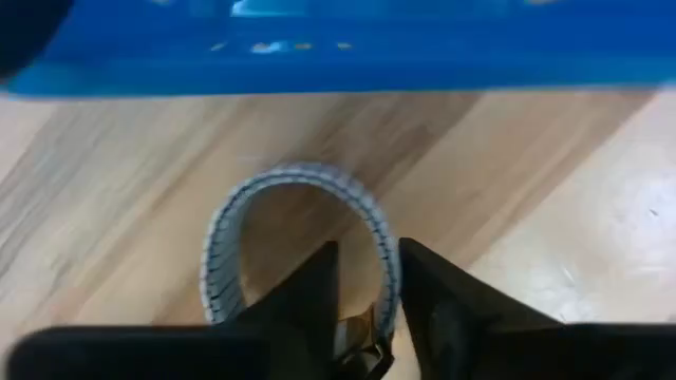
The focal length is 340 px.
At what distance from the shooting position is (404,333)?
0.131 meters

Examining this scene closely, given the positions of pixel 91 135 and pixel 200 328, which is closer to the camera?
pixel 200 328

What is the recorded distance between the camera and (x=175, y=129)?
3.86 inches

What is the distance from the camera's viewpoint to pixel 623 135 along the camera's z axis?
116mm

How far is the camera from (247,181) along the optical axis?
0.100 meters

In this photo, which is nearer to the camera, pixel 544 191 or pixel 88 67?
pixel 88 67

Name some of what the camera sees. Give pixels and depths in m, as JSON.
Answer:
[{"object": "blue bin", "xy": [338, 48], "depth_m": 0.096}, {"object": "tape roll", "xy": [301, 238], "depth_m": 0.113}]

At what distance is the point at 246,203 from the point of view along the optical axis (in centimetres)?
10.5

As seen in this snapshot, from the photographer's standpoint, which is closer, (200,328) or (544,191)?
(200,328)

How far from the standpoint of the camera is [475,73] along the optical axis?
103 millimetres

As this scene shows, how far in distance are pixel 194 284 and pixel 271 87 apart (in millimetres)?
69

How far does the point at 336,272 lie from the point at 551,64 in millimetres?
92

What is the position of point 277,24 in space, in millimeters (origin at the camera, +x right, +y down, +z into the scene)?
(-17, -46, 92)

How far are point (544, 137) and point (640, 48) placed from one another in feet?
0.128

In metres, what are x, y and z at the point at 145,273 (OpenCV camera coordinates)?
(-0.064, 0.026, 0.111)

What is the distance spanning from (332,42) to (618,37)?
0.089 m

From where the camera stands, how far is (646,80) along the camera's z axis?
0.111m

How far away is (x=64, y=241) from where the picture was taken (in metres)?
0.104
